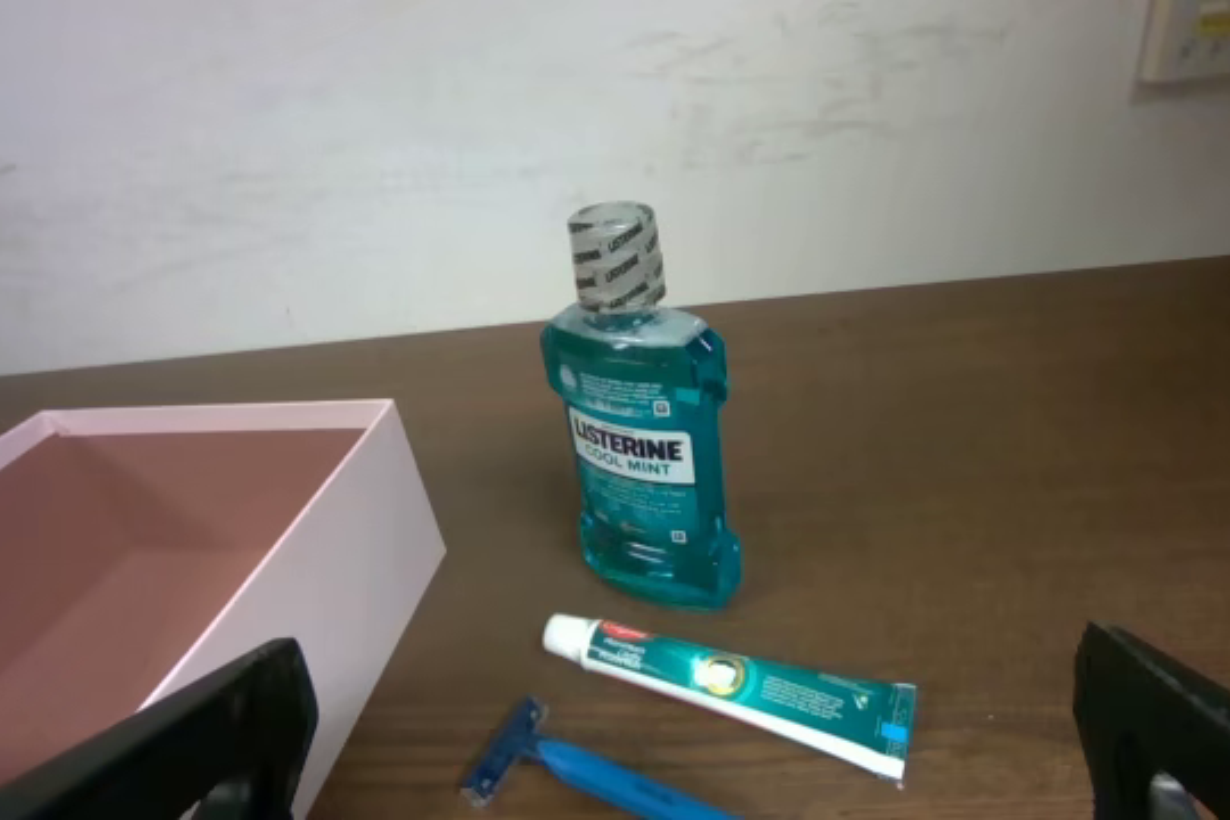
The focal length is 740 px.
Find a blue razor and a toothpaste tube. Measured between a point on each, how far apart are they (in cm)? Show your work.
Blue razor: pixel (588, 773), depth ≈ 25.8 cm
Toothpaste tube: pixel (846, 716), depth ≈ 26.1 cm
Offset in the image plane ≈ 9.3 cm
Depth offset = 26.1 - 25.8 = 0.3 cm
Distance = sqrt(offset in the image plane^2 + depth offset^2) = sqrt(9.3^2 + 0.3^2) = 9.3 cm
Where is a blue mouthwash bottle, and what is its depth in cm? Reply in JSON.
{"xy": [634, 354], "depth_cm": 26.2}
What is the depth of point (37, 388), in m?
0.635
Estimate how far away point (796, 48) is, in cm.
51.9
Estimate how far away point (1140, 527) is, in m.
0.341
